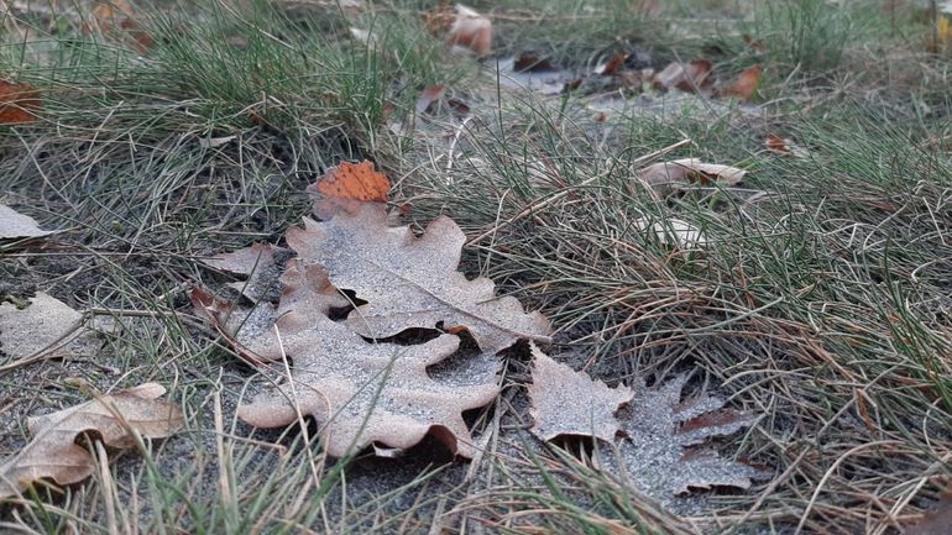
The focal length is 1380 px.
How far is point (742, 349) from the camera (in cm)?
50.8
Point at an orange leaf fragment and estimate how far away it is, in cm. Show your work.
Pixel: (355, 183)
Endpoints: (318, 181), (390, 184)
Size in the image = √((390 - 318)² + (184 - 181)²) = 72 px
True size ≈ 3.0 cm
Distance from the camera = focal length · true size / size in the image = 1380 · 3.0 / 72 = 57.5 cm
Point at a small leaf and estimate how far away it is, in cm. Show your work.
Pixel: (689, 173)
Endpoints: (638, 174), (746, 173)
Size in the image = √((746 - 638)² + (174 - 173)²) = 108 px
True size ≈ 4.9 cm
Distance from the camera = focal length · true size / size in the image = 1380 · 4.9 / 108 = 62.6 cm
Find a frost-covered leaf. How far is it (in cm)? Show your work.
Pixel: (361, 377)
Endpoints: (203, 305), (467, 429)
Size in the image = √((467 - 203)² + (429 - 305)²) = 292 px
True size ≈ 10.3 cm
Distance from the camera = focal length · true size / size in the image = 1380 · 10.3 / 292 = 48.7 cm
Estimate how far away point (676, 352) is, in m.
0.514
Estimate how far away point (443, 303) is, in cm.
53.3
